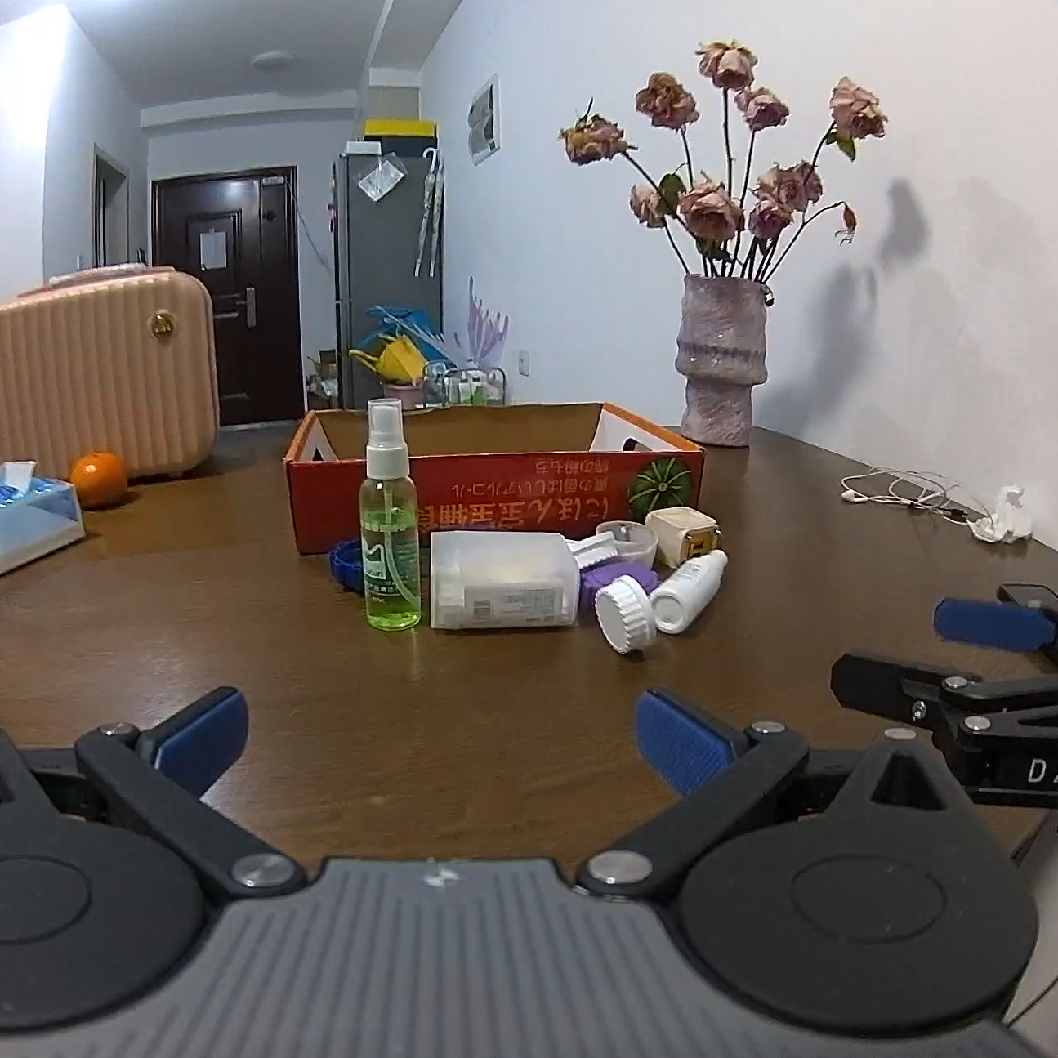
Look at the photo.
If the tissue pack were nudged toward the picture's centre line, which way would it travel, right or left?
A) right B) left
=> A
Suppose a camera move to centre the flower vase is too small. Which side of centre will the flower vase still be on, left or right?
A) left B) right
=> B
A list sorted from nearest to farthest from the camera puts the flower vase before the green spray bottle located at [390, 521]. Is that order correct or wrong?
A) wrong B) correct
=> A
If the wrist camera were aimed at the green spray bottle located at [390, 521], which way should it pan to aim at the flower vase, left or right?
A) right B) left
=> A
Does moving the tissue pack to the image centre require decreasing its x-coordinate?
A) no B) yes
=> A
